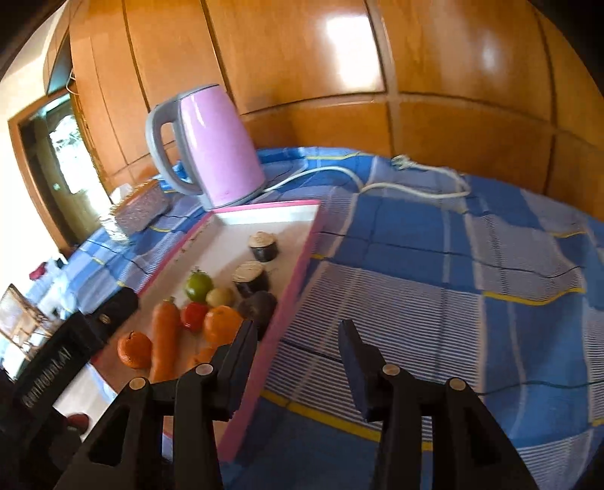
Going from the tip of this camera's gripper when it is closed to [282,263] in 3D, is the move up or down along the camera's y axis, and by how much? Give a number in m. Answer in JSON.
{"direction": "up", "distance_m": 0.035}

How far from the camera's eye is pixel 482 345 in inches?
5.57

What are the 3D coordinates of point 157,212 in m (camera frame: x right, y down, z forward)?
(-0.366, -0.132, 0.519)

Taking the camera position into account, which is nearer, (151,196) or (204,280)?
(204,280)

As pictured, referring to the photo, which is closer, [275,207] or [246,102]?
[275,207]

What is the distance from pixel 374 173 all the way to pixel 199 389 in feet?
1.45

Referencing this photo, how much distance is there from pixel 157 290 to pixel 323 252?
0.718ft

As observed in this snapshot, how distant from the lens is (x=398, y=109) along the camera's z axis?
1.194 feet

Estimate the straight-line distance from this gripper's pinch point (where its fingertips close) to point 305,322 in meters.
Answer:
0.08

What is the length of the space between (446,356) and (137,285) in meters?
0.41

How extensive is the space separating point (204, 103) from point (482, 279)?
0.47m

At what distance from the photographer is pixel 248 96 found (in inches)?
18.21

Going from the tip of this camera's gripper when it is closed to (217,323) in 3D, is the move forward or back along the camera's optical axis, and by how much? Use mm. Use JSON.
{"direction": "forward", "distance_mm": 30}

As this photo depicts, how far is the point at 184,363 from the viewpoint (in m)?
0.18

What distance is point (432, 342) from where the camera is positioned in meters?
0.16

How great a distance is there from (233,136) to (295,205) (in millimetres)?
190

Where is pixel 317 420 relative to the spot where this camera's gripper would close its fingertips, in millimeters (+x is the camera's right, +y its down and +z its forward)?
(13, 74, 5)

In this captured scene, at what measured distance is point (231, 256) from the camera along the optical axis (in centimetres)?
29.9

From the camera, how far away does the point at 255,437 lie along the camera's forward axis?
13.0cm

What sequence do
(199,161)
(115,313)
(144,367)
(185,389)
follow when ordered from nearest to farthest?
(185,389) → (115,313) → (144,367) → (199,161)

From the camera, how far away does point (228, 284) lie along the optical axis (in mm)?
258

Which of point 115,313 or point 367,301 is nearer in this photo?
point 115,313

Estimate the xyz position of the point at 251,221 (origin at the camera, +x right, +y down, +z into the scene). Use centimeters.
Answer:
(-7.1, -6.4, 35.2)

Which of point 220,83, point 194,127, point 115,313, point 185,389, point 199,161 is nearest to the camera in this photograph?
point 185,389

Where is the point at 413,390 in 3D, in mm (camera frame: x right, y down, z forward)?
(39, 43, 62)

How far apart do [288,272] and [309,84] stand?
424 millimetres

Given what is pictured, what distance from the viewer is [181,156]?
349 mm
